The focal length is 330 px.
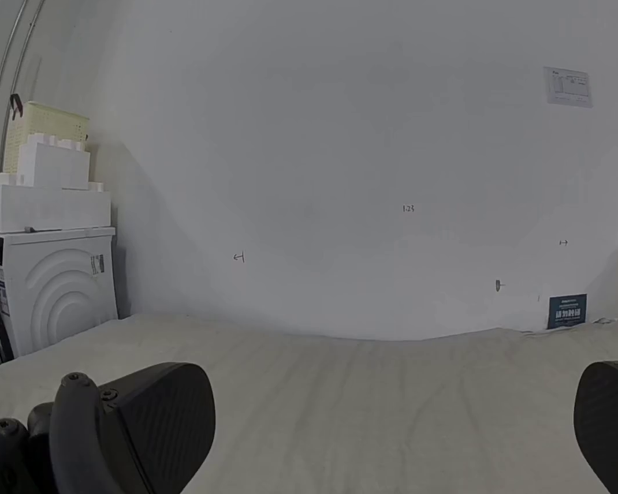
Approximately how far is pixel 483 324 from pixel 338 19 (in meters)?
1.327

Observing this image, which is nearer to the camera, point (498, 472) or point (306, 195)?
point (498, 472)

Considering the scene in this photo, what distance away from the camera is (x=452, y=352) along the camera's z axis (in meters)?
0.919

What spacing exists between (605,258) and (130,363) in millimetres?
1691

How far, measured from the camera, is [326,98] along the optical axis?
113.7 cm

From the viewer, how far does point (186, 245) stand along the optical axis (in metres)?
1.349

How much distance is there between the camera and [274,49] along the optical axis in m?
1.169

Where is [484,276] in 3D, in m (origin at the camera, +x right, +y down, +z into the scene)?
(0.620, 0.122, 1.058)

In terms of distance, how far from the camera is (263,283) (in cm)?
126.9

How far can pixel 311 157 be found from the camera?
1174 millimetres

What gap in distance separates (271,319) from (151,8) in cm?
165.2

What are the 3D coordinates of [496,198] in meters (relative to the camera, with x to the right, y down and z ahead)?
(0.661, -0.166, 1.019)

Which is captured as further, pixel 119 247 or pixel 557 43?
pixel 119 247

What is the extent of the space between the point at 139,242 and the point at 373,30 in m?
1.351

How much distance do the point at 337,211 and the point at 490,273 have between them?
0.604 m

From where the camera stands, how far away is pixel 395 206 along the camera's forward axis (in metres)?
1.115

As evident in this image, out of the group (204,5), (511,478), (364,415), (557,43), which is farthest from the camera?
(204,5)

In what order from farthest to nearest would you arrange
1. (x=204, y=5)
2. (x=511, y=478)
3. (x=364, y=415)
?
1. (x=204, y=5)
2. (x=364, y=415)
3. (x=511, y=478)

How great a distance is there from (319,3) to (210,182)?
0.859 metres

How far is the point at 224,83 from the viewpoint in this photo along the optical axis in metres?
1.237

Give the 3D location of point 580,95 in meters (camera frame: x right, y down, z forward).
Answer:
(1.046, -0.591, 0.874)

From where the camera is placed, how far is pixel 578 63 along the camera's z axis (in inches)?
33.61

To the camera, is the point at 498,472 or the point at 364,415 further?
the point at 364,415
